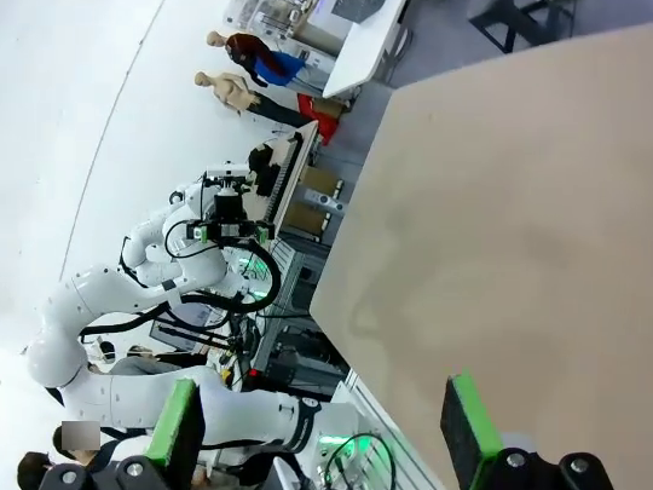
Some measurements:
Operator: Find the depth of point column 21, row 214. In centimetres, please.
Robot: 431.8 centimetres.
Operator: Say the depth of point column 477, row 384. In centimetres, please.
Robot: 47.1 centimetres.
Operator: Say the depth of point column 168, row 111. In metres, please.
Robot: 4.741 metres.
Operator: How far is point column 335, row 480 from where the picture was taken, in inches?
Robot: 33.9 inches.
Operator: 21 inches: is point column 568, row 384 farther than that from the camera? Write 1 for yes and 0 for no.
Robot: 0
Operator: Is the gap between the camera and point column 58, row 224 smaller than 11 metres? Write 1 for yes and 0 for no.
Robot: 1
